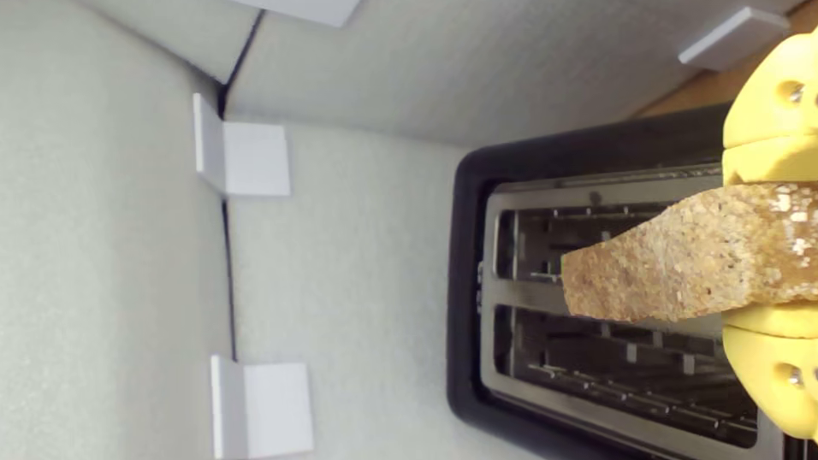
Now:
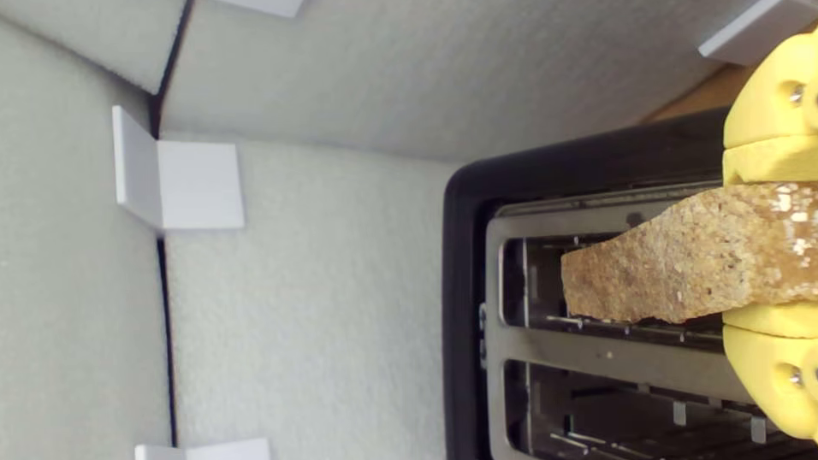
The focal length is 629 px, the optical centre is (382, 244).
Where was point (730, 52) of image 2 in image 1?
[705, 60]
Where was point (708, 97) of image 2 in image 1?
[689, 97]
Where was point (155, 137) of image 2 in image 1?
[221, 118]
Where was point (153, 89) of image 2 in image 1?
[224, 80]
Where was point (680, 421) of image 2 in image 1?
[631, 358]
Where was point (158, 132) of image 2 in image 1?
[224, 115]
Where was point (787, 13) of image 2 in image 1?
[754, 29]
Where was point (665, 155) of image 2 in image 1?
[618, 150]
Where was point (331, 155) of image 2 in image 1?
[363, 137]
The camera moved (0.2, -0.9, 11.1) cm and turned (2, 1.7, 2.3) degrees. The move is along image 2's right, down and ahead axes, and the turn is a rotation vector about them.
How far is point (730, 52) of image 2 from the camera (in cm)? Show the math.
Same point in image 1: (705, 60)
Lens distortion: small
With the camera's turn undone = (705, 60) rotated by (-2, -1.7, -2.3) degrees = (672, 74)
Disparity in x = 672 - 730 = -58 px
Pixels from centre = 672 - 382 = 290 px
Depth = (focal length · move right - pixels from centre · move ahead) / disparity = (629 · 0.2 - 290 · 11.1) / (-58) = (125.8 - 3219) / (-58) = -3093.2 / (-58) = 53.3 cm
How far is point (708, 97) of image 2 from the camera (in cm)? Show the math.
Same point in image 1: (689, 97)
Lens distortion: small
With the camera's turn undone = (689, 97) rotated by (-2, -1.7, -2.3) degrees = (658, 110)
Disparity in x = 658 - 708 = -50 px
Pixels from centre = 658 - 382 = 276 px
Depth = (focal length · move right - pixels from centre · move ahead) / disparity = (629 · 0.2 - 276 · 11.1) / (-50) = (125.8 - 3063.6) / (-50) = -2937.8 / (-50) = 58.8 cm
